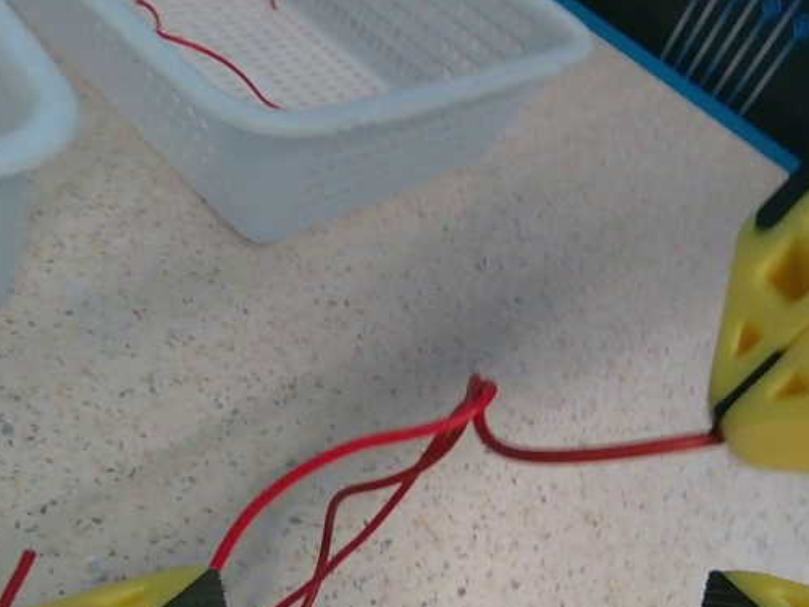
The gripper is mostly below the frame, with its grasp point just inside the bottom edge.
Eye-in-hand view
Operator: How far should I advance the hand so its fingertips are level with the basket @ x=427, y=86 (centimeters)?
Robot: About 24.8 cm
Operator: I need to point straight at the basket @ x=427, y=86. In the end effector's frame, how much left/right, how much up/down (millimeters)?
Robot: Left: 18 mm, then up: 59 mm
